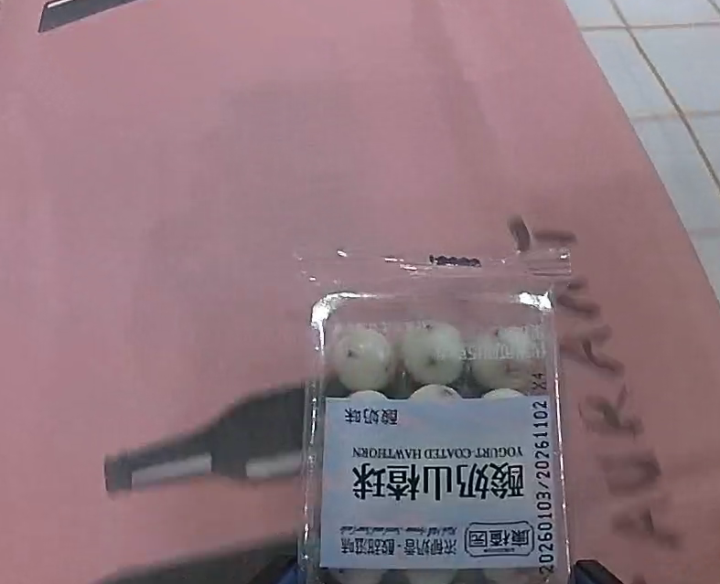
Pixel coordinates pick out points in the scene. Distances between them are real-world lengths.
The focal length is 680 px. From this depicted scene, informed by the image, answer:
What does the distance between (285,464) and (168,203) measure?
94 mm

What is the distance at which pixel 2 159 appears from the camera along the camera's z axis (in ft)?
0.758

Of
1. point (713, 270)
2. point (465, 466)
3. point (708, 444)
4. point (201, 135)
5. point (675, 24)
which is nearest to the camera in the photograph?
point (465, 466)

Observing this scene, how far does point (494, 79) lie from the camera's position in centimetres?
23.0

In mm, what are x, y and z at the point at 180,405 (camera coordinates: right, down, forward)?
(-49, 29, 181)

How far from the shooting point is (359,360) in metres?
0.160

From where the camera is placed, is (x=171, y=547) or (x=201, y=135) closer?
(x=171, y=547)

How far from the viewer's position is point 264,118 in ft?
0.742

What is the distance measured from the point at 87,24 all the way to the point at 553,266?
8.56 inches

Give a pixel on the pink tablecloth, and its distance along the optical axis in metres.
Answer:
(75, 259), 0.206 metres

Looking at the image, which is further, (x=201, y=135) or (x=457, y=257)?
(x=201, y=135)

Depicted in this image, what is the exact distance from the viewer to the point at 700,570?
5.88 inches

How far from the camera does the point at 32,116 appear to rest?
240 millimetres

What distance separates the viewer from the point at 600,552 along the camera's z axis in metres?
0.154

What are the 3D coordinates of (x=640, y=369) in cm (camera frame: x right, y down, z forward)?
(7.7, 2.0, 17.7)

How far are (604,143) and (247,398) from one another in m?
0.140

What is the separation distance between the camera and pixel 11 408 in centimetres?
18.4

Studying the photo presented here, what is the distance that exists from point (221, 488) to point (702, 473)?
128mm

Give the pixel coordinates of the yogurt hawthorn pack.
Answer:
[436,448]
